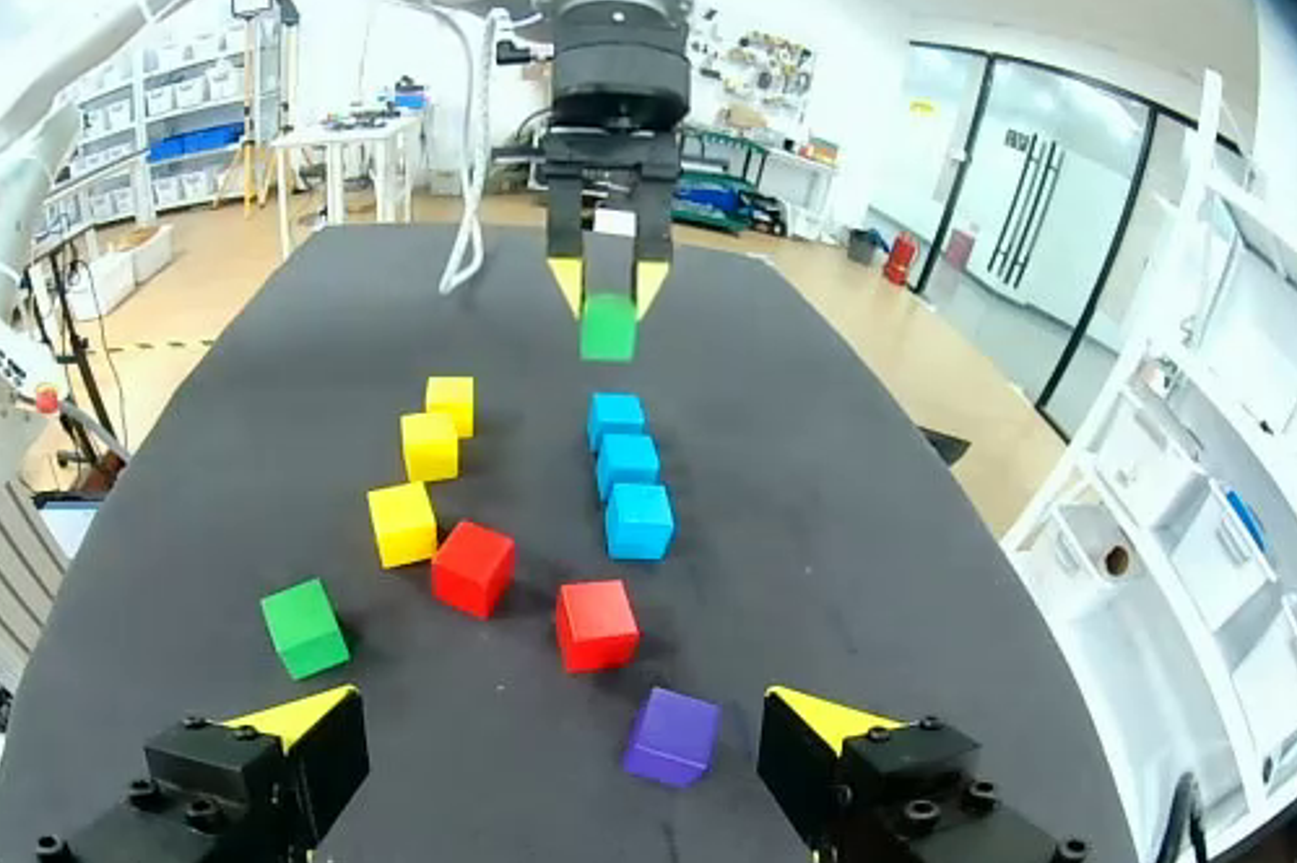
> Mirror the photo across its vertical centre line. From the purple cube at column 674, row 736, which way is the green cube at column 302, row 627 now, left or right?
Right
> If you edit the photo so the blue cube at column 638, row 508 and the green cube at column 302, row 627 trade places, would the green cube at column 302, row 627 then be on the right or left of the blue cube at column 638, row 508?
Right
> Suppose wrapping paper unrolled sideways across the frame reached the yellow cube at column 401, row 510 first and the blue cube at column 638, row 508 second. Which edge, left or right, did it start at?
Left
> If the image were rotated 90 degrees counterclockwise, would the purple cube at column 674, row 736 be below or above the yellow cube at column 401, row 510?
Above
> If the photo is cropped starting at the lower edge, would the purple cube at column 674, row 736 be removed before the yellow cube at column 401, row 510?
Yes
